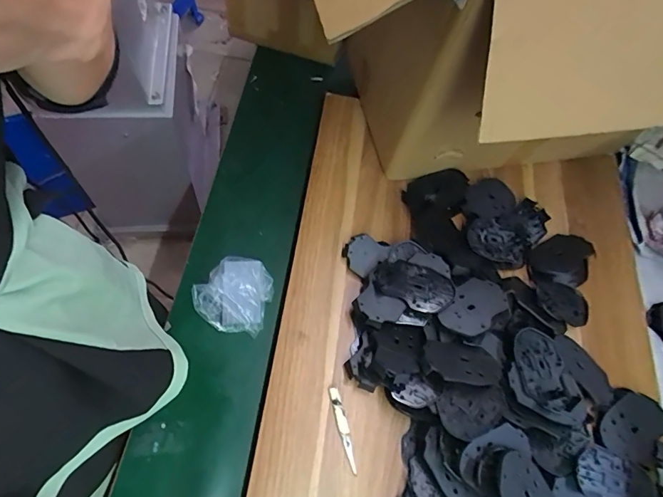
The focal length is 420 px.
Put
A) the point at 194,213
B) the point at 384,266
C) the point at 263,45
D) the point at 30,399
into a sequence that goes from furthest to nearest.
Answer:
1. the point at 194,213
2. the point at 263,45
3. the point at 384,266
4. the point at 30,399

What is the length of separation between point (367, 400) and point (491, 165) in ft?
1.62

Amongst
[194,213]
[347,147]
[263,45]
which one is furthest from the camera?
[194,213]

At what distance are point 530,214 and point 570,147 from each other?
0.14 metres

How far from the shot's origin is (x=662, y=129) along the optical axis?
35.65 inches

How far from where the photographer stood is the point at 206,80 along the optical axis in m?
1.86

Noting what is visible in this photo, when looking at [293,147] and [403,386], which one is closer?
[403,386]

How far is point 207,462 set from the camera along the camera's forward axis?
1.862 feet

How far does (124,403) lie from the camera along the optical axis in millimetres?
429

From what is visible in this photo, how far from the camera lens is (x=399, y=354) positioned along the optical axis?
611 millimetres

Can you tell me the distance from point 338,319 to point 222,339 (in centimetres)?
18.6

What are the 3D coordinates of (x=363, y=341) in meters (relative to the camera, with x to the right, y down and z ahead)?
(0.046, 0.139, 0.635)

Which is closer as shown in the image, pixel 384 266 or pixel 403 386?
pixel 403 386

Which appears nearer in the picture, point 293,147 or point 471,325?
point 471,325

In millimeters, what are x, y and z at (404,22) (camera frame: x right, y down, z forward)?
(113, -357, 673)

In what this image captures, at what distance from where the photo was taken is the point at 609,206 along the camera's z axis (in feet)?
2.78

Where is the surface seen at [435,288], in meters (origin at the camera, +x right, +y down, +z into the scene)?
(0.156, 0.061, 0.651)

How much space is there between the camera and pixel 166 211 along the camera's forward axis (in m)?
1.37

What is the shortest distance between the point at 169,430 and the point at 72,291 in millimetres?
319

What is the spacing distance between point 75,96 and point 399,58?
0.56 metres

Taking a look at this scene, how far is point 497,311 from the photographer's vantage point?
2.132ft

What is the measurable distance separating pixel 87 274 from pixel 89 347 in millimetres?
70

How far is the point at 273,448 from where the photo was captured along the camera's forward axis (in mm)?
576
